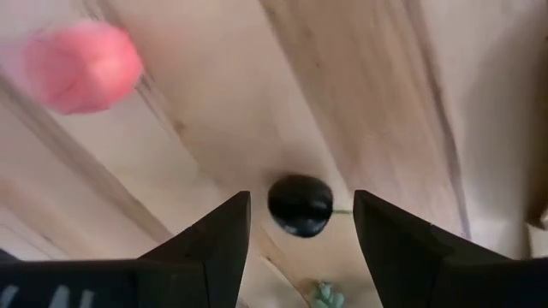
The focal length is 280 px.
Q: What move in the plane normal to the approach direction makes the tool tip face the black ball head-on (centimeters)? Just the number. Count right and down as positive.
A: [-0.2, -0.2]
Q: The black ball — depth (centimeters)? Just the number.
A: 11.1
